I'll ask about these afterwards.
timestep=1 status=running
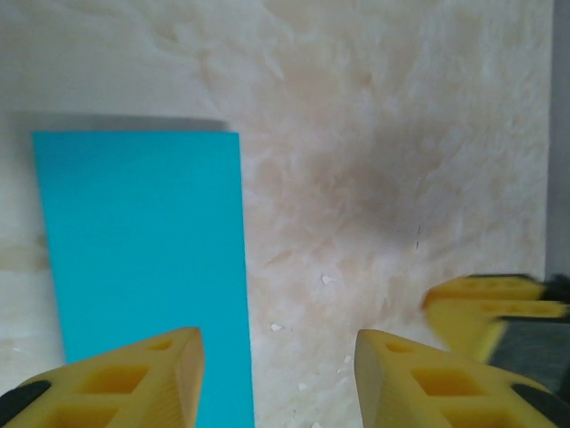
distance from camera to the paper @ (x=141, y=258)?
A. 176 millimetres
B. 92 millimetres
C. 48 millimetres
A. 176 millimetres
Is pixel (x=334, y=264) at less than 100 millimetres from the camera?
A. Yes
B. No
B. No
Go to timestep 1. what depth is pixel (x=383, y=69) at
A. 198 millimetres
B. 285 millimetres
B. 285 millimetres
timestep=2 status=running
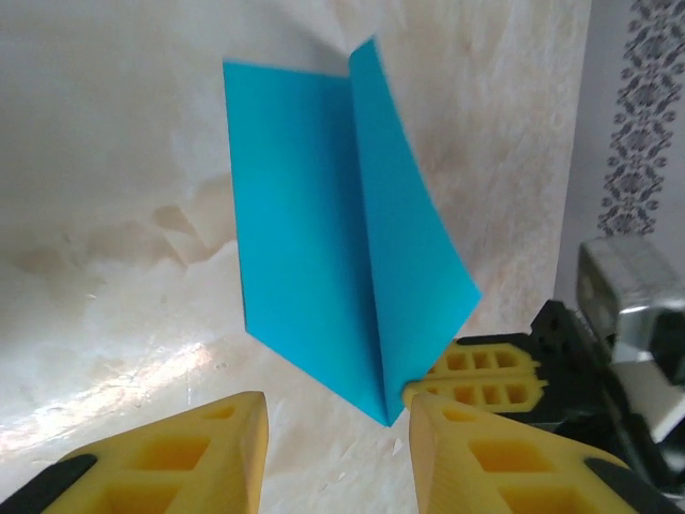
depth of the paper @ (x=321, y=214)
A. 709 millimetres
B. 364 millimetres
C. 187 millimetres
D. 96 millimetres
C. 187 millimetres
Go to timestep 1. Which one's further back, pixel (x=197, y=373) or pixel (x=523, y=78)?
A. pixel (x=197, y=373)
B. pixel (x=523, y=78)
B. pixel (x=523, y=78)
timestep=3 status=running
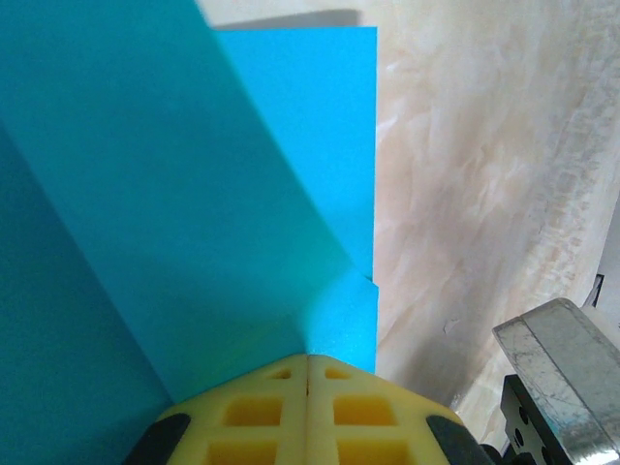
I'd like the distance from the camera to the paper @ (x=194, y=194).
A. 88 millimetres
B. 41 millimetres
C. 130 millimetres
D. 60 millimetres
D. 60 millimetres
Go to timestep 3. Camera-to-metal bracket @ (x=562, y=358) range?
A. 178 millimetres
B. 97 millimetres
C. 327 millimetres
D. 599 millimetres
B. 97 millimetres
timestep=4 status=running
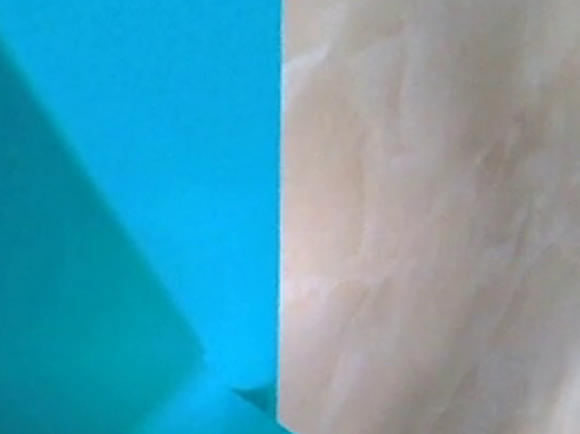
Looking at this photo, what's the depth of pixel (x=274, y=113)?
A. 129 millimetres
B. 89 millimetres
B. 89 millimetres
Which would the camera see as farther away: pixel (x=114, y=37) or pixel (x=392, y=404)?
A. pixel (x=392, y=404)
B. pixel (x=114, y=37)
A. pixel (x=392, y=404)
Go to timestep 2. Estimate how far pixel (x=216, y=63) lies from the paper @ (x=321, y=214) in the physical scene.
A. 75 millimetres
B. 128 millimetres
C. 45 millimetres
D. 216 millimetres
A. 75 millimetres
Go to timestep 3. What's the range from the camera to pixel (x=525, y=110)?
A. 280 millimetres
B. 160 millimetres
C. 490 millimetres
B. 160 millimetres
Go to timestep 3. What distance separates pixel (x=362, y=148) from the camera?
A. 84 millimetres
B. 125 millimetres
A. 84 millimetres
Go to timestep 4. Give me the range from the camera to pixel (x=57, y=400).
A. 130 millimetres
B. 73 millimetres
B. 73 millimetres
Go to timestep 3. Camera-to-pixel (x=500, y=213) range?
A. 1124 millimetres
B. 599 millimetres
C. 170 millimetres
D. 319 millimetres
C. 170 millimetres
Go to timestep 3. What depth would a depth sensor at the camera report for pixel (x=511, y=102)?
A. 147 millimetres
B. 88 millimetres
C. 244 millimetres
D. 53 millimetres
A. 147 millimetres
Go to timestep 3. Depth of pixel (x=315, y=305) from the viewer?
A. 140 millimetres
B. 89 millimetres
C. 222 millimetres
B. 89 millimetres
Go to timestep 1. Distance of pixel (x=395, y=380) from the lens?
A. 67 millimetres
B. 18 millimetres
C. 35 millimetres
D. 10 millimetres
A. 67 millimetres
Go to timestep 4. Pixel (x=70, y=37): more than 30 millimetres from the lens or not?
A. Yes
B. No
A. Yes
